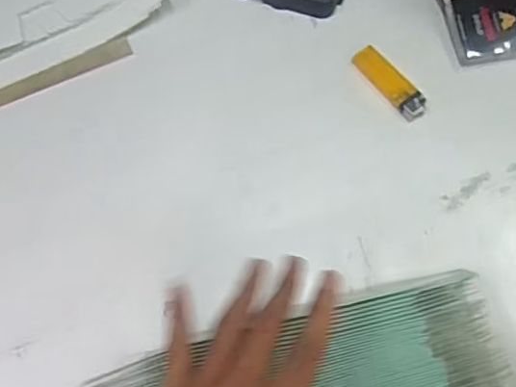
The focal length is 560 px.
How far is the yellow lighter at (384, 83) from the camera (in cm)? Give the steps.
Endpoints: (358, 51), (422, 114)
Actual size ≈ 8.1 cm
Apparent size = √((422 − 358)² + (114 − 51)²) = 90 px
Depth = focal length × actual size / apparent size = 560 × 8.1 / 90 = 50.4 cm
